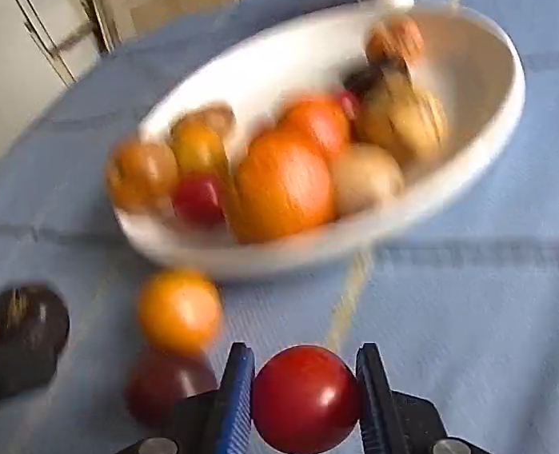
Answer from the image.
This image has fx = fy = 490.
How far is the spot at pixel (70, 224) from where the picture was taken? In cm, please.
roughly 37.5 cm
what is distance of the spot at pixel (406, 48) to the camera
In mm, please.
roughly 307 mm
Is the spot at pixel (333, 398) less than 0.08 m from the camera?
nope
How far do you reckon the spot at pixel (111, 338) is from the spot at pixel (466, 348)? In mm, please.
roughly 186 mm
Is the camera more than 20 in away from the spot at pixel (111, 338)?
nope
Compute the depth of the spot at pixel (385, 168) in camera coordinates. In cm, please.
roughly 21.2 cm
